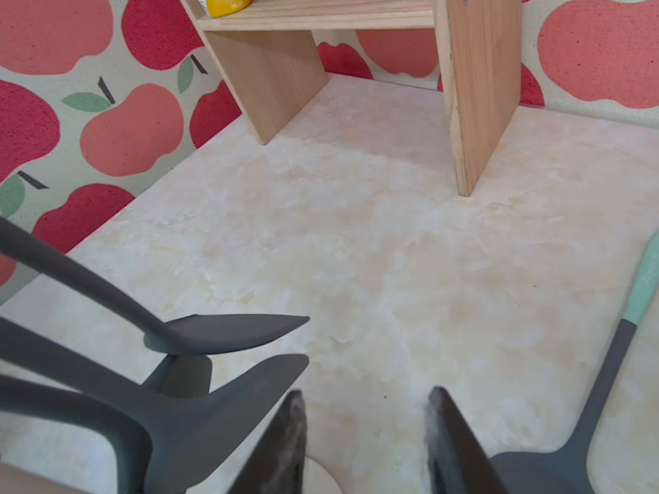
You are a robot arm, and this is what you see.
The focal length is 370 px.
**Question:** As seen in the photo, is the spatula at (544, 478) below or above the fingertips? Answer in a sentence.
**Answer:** In the photo, the spatula at (544, 478) is below the fingertips.

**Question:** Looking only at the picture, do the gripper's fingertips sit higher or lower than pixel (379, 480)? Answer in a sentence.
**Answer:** The gripper's fingertips are higher in the picture.

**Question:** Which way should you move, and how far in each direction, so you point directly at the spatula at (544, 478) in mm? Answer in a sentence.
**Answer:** Move the gripper 127 mm right and 193 mm down.

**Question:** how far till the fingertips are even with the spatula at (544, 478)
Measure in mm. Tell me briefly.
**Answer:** About 90 mm.

